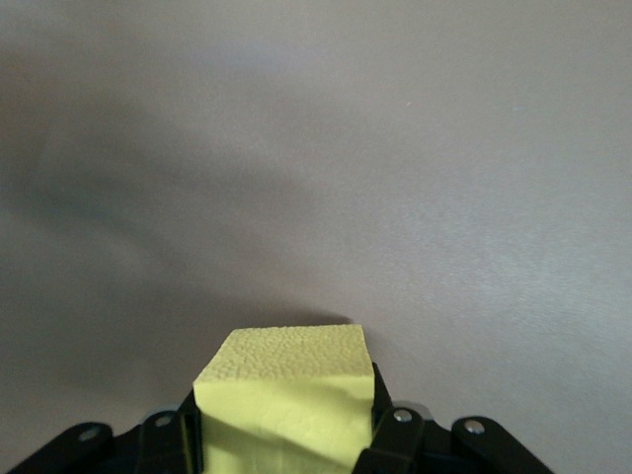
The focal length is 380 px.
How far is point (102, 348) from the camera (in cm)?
18.8
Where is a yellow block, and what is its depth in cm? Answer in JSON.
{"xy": [283, 394], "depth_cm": 12.1}
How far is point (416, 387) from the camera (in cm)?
18.7
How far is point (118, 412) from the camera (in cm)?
19.0
